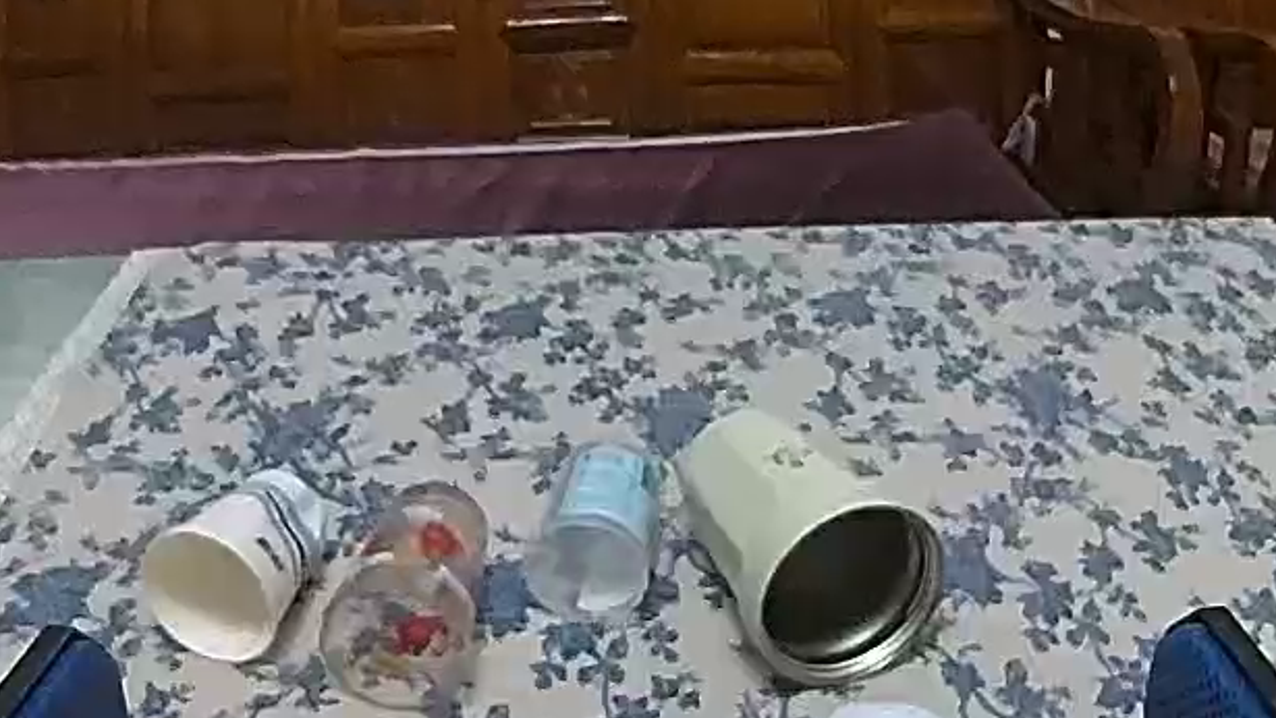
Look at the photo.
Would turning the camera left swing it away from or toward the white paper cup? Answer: Toward.
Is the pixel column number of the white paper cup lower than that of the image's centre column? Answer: Yes.
